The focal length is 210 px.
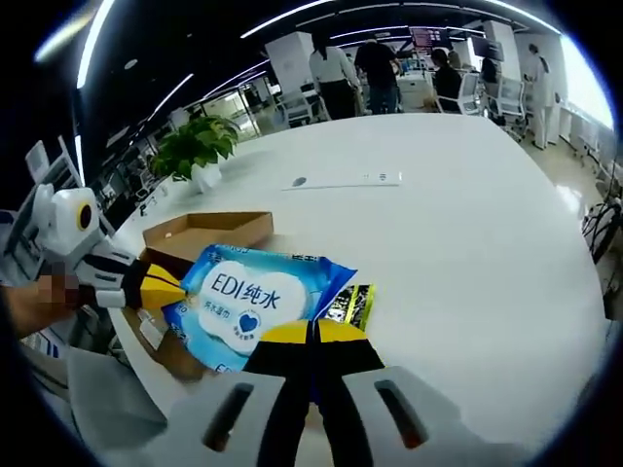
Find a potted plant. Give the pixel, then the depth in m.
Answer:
(190, 151), 0.593 m

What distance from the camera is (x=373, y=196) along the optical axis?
1.268 ft

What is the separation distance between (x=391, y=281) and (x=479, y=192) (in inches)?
10.61

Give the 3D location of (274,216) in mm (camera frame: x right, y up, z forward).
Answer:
(-83, 30, 444)

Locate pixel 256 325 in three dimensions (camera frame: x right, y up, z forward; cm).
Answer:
(-4.0, -6.9, 13.3)

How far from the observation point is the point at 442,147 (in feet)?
1.480

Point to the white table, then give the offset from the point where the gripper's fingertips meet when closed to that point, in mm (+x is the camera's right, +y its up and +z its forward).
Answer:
(458, 243), offset (204, 36, 119)

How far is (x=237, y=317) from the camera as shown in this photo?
0.465ft

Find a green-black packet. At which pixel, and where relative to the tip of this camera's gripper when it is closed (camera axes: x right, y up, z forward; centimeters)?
[352, 303], offset (3.9, -3.5, 11.3)

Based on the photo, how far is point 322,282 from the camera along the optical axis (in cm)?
14.1

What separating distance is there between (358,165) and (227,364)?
1.607ft

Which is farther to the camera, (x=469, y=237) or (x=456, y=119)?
(x=456, y=119)

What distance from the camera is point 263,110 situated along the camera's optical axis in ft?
15.343

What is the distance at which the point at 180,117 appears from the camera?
15.446 ft

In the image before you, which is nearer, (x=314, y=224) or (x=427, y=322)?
(x=427, y=322)

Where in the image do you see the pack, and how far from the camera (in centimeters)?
(247, 297), 15.2 centimeters

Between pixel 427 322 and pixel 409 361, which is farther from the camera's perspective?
pixel 427 322

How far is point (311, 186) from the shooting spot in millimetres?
488

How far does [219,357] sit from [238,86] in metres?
6.613

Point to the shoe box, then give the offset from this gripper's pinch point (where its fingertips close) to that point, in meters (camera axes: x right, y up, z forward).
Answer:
(204,233), offset (-0.258, 0.047, 0.300)

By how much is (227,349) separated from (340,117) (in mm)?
2636

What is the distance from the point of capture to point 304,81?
4.248m
